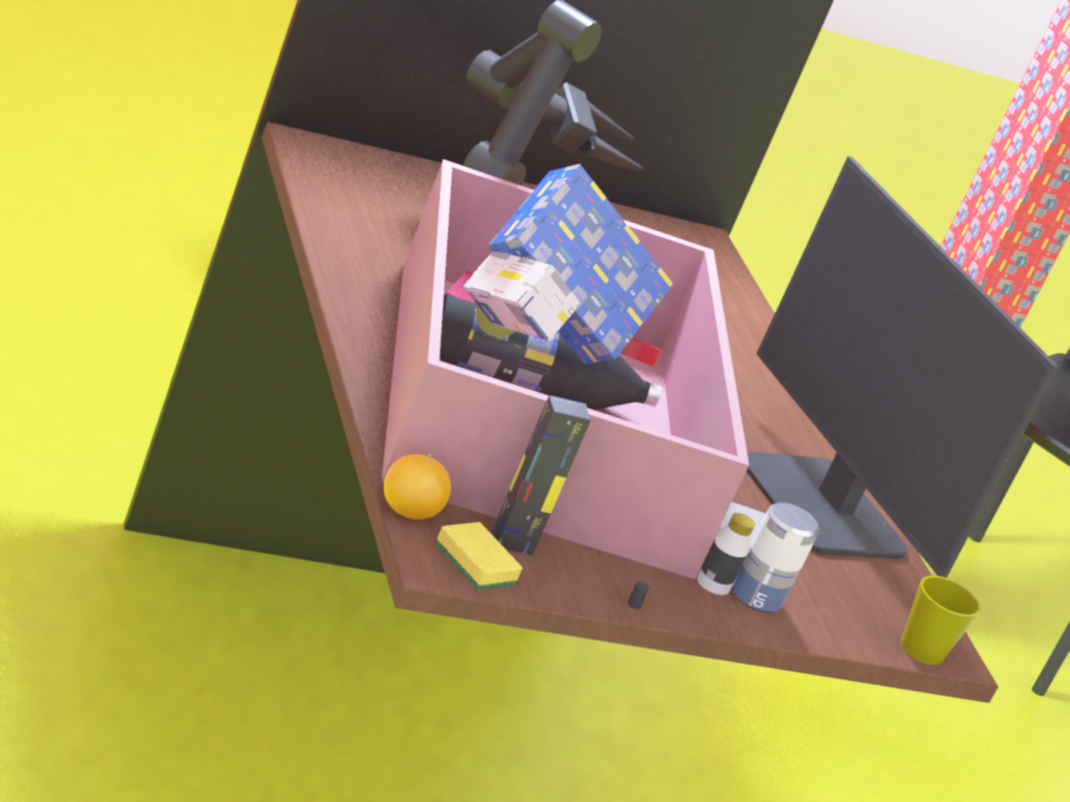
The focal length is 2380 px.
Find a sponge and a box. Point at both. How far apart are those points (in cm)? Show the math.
Sponge: at (478, 556), depth ≈ 270.1 cm
Box: at (541, 474), depth ≈ 273.8 cm
Gap in the image plane ≈ 11.7 cm
Depth gap = 273.8 - 270.1 = 3.7 cm
Total distance = √(gap in the image plane² + depth gap²) = √(11.7² + 3.7²) = 12.3 cm
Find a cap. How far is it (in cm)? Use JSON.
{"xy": [638, 595], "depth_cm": 276.7}
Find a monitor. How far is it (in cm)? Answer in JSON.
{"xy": [894, 382], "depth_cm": 304.8}
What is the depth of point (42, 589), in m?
3.73
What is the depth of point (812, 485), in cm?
318.9
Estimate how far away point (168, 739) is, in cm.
352.3
